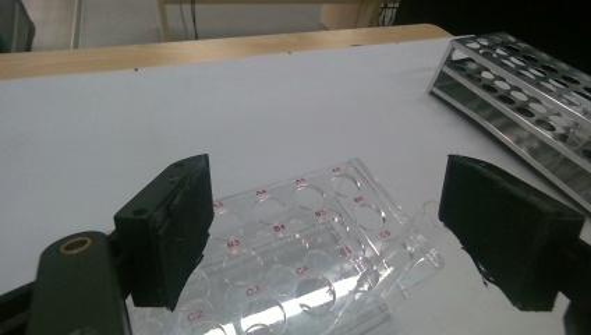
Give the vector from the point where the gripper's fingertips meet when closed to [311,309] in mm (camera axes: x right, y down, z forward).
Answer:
(-3, 58, 16)

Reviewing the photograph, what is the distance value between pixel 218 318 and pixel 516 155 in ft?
1.170

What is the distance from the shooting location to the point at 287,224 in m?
0.155

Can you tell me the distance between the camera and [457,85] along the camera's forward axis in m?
0.384

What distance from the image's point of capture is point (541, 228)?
0.064 metres

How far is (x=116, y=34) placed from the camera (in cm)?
175.3

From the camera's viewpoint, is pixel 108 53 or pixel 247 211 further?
pixel 108 53

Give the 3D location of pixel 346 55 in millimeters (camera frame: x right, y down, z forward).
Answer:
(75, -166, 446)

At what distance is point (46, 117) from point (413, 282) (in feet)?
1.086

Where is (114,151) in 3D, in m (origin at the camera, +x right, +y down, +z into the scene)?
(-0.156, -0.014, 0.261)

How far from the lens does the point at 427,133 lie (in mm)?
341

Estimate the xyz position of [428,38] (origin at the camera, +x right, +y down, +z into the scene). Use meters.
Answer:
(0.256, -0.249, 0.578)

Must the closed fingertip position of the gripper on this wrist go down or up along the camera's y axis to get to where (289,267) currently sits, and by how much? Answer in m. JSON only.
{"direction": "down", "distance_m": 0.043}

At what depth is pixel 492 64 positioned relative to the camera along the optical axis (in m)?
0.323

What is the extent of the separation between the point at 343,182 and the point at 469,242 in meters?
0.096

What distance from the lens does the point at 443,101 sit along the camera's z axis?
39.3 centimetres

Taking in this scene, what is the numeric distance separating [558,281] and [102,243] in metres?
0.097

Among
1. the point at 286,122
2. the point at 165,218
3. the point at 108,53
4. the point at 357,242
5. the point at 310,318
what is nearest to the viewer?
the point at 165,218

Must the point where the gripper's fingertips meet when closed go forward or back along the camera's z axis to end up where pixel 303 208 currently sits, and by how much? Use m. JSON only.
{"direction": "forward", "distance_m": 0.051}

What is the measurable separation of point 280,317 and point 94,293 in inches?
3.53

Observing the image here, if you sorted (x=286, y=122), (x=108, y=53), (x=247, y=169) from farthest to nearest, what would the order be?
(x=108, y=53) → (x=286, y=122) → (x=247, y=169)

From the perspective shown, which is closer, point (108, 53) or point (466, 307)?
point (466, 307)

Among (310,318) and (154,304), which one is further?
(310,318)

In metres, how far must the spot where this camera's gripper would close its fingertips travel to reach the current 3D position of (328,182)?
0.066

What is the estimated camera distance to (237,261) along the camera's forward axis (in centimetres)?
13.7

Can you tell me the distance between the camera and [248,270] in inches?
5.32

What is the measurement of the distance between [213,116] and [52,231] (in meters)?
0.165
